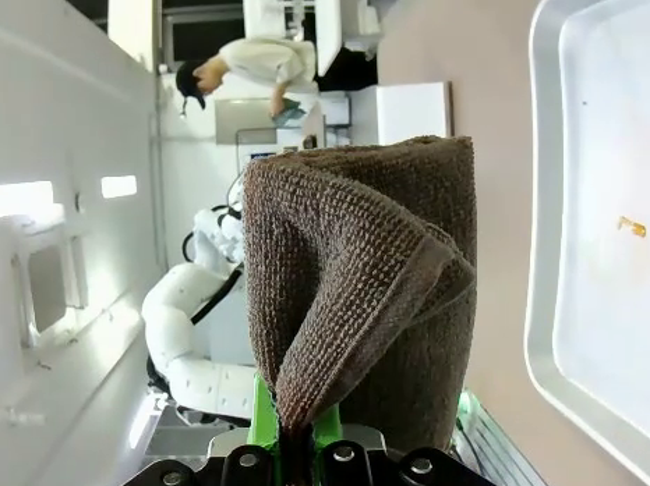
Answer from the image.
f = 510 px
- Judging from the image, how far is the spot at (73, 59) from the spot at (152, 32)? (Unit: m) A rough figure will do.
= 2.4
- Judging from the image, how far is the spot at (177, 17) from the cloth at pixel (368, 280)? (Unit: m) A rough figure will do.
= 6.5
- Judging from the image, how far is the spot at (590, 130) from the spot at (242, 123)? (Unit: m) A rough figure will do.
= 5.7
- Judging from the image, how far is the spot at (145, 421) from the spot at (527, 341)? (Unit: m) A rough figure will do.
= 4.9
